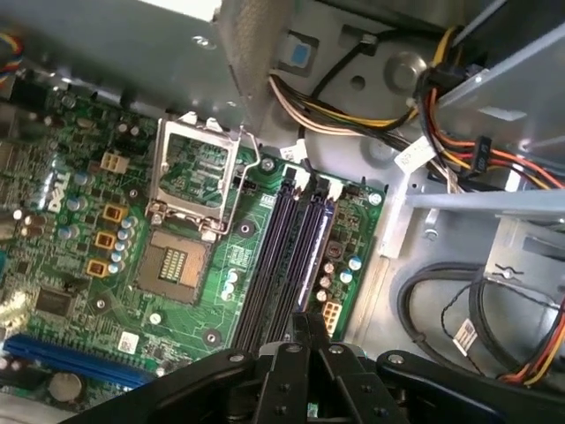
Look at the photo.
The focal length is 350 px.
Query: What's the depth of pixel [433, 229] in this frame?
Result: ~21.8 centimetres
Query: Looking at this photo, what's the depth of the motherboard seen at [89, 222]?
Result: ~22.2 centimetres
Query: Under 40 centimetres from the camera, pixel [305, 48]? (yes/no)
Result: Yes
